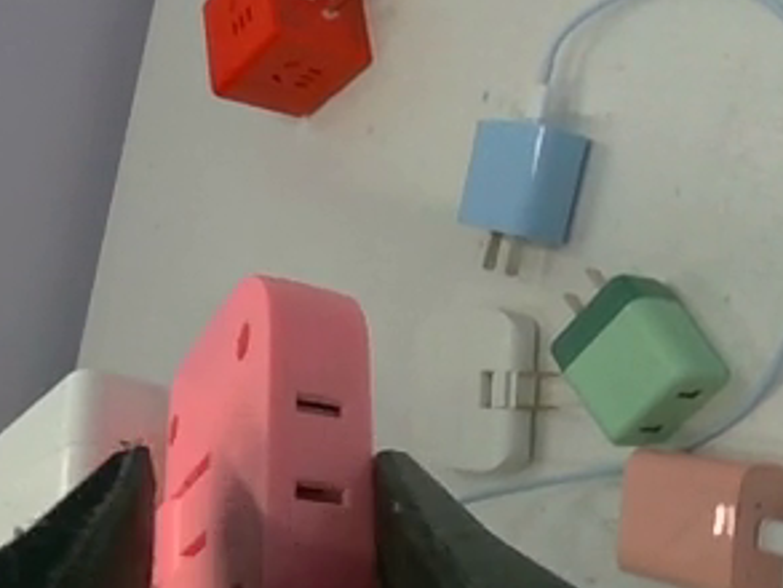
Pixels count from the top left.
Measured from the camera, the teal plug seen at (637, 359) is 339 mm away.
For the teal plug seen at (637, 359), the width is 44 mm.
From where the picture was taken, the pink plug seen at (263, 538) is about 135 mm away.
